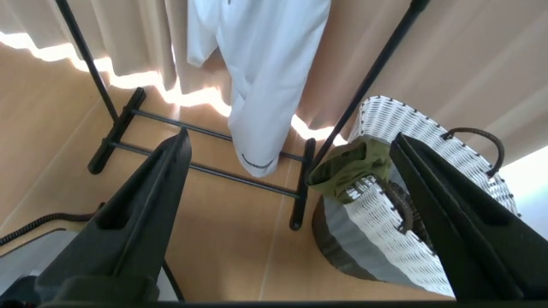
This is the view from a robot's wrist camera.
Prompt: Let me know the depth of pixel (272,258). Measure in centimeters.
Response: 95.2 cm.

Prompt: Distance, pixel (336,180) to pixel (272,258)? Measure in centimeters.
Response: 44.3 cm.

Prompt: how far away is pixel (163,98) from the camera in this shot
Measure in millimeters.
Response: 1144 mm.

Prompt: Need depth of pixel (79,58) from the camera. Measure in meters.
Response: 1.098 m.

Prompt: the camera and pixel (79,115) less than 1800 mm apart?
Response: Yes.

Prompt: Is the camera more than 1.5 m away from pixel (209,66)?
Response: No.

